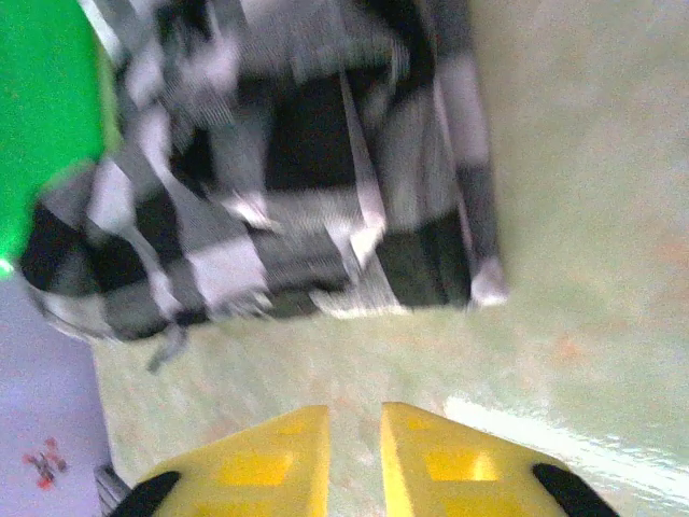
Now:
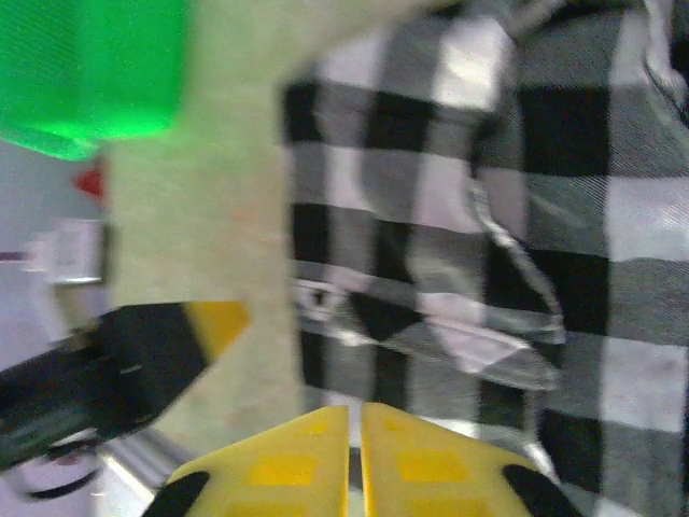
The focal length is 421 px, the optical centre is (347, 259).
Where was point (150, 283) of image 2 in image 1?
[122, 367]
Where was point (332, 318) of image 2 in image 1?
hidden
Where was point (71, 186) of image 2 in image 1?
hidden
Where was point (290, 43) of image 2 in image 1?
hidden
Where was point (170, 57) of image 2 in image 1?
[87, 147]
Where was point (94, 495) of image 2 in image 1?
out of view
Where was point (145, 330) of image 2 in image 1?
out of view
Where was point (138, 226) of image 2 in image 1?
hidden
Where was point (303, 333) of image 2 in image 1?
hidden
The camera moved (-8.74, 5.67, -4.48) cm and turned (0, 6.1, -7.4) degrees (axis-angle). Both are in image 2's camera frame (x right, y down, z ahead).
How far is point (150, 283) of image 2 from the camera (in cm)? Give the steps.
Same point in image 1: (122, 367)
Lens distortion: small
Without the rotation = (122, 367) rotated by (0, -6.1, 7.4) degrees = (47, 339)
Shift in x = 47 - 150 = -103 px
Pixels from centre = 47 - 347 = -300 px
Depth = (focal length * move right - pixels from centre * move ahead) / shift = (421 * (-8.74) - (-300) * (-4.48)) / (-103) = (-3679.54 - 1344) / (-103) = -5023.54 / (-103) = 48.8 cm
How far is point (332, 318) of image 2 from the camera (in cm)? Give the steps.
Same point in image 1: hidden, so can't triangulate
Depth by eye: about 27.9 cm
